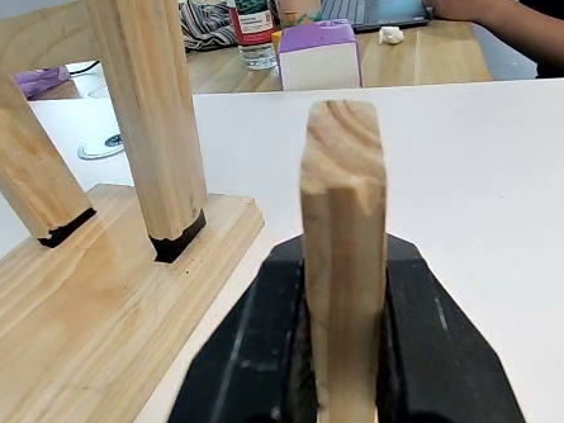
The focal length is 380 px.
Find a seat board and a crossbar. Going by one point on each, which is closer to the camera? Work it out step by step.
Seat board: at (79, 319), depth: about 19.9 cm
Crossbar: at (344, 167), depth: about 6.1 cm
Comparison: 6.1 < 19.9
Answer: crossbar
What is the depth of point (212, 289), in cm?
22.5
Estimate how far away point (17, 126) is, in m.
0.229
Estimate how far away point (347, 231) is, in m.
0.060
